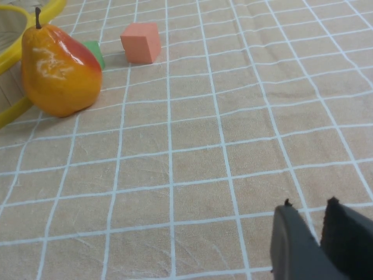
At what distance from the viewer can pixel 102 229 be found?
268 mm

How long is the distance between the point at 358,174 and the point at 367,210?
0.032 m

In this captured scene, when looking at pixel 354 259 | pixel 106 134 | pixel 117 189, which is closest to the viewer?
pixel 354 259

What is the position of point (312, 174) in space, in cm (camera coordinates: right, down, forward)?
(9.7, 2.7, 27.9)

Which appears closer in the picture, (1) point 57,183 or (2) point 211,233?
(2) point 211,233

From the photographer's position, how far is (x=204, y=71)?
1.351 feet

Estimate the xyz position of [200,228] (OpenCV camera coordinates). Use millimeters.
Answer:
(10, 65, 257)

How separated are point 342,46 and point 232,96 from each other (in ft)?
0.475

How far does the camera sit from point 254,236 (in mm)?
246

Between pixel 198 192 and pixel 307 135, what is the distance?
110 mm

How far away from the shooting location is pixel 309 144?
30.3 centimetres

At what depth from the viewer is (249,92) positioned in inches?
14.57

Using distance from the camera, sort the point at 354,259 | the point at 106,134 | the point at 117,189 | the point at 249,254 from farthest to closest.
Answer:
the point at 106,134, the point at 117,189, the point at 249,254, the point at 354,259

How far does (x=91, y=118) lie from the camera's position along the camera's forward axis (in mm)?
377

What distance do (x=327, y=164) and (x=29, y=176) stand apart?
0.855 feet

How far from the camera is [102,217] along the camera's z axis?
0.906ft

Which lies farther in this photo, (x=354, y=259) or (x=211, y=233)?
(x=211, y=233)

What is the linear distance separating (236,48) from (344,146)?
198 mm

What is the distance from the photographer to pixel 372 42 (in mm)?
404

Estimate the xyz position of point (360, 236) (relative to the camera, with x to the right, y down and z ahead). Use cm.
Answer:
(4.4, 2.5, 9.2)

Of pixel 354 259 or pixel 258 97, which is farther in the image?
pixel 258 97

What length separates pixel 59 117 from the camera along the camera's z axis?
38.1 cm
